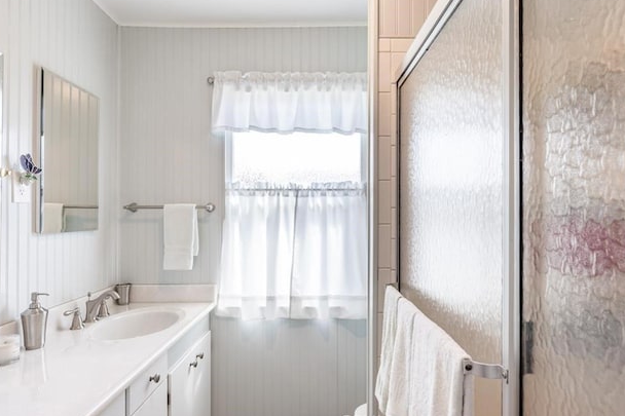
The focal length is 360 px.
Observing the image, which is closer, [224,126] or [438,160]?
[438,160]

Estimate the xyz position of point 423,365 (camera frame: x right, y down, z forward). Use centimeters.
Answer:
(24, 35, 80)

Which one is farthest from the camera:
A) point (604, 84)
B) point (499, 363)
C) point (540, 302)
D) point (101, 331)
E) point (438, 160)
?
point (101, 331)

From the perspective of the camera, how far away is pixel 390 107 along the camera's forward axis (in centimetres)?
139

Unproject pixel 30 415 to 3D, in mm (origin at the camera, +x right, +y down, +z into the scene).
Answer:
(-678, 499, 855)

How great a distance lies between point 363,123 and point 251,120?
65 centimetres

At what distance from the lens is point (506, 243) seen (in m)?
0.63

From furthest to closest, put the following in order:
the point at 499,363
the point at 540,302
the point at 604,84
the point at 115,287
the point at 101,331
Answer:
the point at 115,287
the point at 101,331
the point at 499,363
the point at 540,302
the point at 604,84

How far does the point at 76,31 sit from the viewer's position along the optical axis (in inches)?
69.6

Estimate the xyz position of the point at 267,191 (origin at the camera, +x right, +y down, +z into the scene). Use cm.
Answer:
(-26, -10, 211)

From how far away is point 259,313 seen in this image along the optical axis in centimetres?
208

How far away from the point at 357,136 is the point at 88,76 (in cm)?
147

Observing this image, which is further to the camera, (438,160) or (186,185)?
(186,185)

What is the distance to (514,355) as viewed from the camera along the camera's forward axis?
0.61 meters

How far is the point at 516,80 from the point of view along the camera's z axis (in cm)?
62

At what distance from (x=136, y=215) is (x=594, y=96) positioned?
7.21ft

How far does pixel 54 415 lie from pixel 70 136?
129 centimetres

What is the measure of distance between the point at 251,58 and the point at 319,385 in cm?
199

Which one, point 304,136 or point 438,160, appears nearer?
point 438,160

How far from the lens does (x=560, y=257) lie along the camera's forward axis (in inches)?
20.2

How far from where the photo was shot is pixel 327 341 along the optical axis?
2.15m

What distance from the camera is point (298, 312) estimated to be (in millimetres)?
2089

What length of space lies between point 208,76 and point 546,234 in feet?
6.74
